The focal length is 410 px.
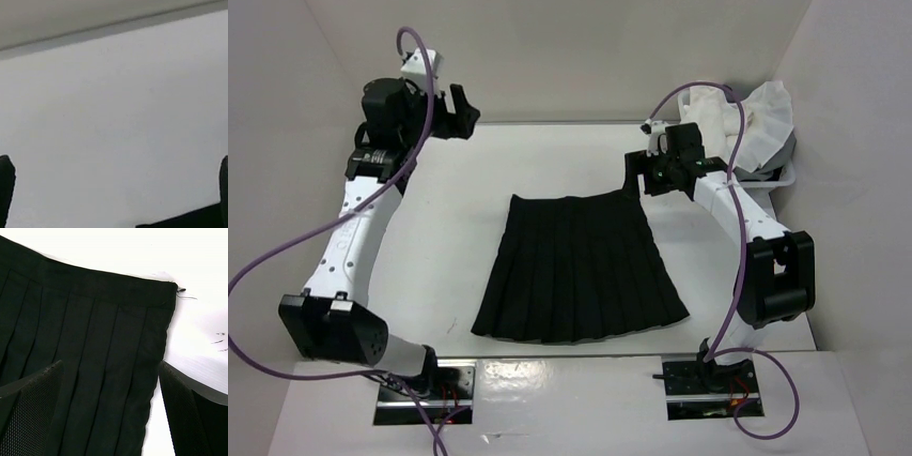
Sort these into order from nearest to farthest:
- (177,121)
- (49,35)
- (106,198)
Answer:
(106,198)
(177,121)
(49,35)

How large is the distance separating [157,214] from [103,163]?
3.55 inches

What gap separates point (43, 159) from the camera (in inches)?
20.03

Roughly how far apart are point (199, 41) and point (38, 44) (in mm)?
235

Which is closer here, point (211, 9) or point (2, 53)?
point (2, 53)

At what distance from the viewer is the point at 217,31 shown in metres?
0.625

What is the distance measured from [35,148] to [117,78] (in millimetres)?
149

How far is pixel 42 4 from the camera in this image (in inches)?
21.43

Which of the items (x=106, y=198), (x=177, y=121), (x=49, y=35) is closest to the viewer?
(x=106, y=198)

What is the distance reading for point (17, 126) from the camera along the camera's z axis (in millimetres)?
527

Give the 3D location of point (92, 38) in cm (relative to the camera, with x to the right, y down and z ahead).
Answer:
(-3.0, -11.0, 60.4)

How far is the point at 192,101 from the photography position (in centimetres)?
56.4

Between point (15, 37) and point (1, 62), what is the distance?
0.041 metres

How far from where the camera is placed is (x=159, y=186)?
504mm

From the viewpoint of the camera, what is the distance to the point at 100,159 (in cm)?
51.4

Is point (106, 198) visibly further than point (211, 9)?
No

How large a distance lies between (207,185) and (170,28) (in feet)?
0.805

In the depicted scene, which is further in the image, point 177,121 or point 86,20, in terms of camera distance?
point 86,20

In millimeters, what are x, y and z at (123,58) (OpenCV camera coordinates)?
(14, -79, 589)

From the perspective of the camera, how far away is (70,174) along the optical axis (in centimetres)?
50.2

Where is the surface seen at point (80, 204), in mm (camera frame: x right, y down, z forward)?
(-39, 106, 486)

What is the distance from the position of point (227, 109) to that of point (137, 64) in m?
0.141

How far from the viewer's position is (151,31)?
24.25 inches
